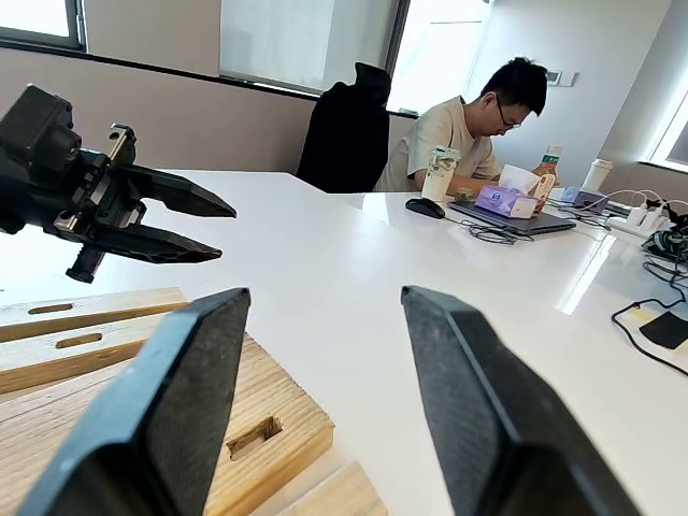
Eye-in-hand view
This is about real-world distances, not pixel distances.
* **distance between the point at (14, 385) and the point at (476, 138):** 133.7 cm.
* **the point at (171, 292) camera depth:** 30.9 cm.
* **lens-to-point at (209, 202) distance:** 26.7 cm.
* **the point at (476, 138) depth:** 118.0 cm.
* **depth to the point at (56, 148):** 19.1 cm.
